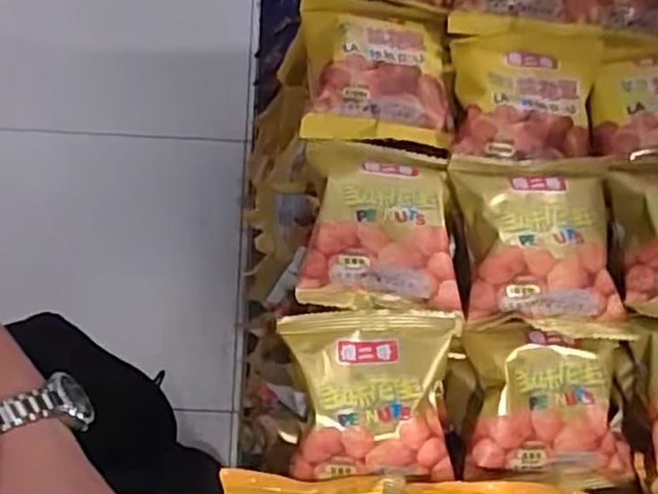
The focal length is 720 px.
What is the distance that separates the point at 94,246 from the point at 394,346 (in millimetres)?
1332

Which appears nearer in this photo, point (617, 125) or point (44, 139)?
point (617, 125)

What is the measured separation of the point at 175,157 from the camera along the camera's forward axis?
1500mm

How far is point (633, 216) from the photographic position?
40.3 cm

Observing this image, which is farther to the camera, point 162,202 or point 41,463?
point 162,202

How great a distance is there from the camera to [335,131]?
0.39 meters

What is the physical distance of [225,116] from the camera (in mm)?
1939

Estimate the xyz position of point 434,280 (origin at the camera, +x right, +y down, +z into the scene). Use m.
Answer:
(0.050, 0.017, 0.363)

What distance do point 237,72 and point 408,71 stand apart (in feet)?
4.74

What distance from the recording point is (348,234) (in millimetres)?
362

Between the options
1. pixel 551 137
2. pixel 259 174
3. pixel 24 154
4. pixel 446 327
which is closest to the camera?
pixel 446 327

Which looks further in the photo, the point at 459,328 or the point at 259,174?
the point at 259,174

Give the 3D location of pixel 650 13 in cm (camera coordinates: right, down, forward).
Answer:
(17.9, -13.3, 43.8)

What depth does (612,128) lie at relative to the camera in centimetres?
42.2

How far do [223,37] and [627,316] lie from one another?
1518mm

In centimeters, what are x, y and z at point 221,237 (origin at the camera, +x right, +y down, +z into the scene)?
(-23.9, -2.1, 153.1)

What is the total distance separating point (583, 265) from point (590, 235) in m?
0.02

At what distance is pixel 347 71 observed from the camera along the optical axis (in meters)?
0.39

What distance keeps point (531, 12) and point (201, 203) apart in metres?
1.16

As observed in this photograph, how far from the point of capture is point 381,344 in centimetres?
35.7

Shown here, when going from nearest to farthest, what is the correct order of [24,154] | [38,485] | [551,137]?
[38,485] → [551,137] → [24,154]

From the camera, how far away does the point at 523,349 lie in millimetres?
372

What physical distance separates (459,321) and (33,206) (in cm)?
137.3
